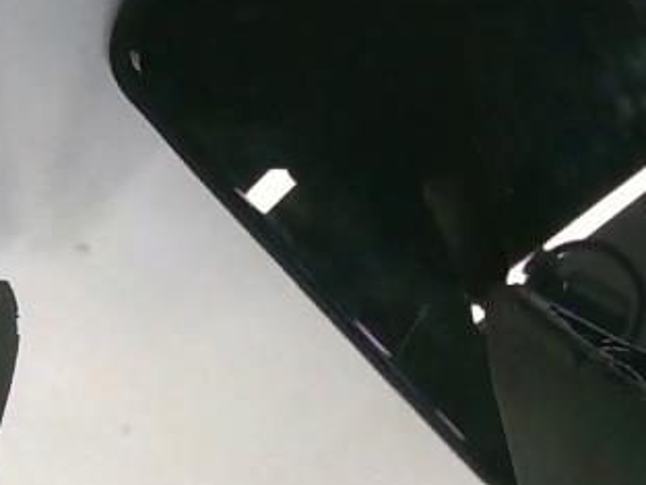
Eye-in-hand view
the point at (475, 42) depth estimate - 131 millimeters.
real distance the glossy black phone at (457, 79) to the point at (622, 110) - 30 millimeters.
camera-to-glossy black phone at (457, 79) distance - 136 millimeters.
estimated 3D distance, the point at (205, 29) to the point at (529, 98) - 56 millimeters.
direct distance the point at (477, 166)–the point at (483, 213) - 11 millimeters.
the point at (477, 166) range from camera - 147 millimeters.
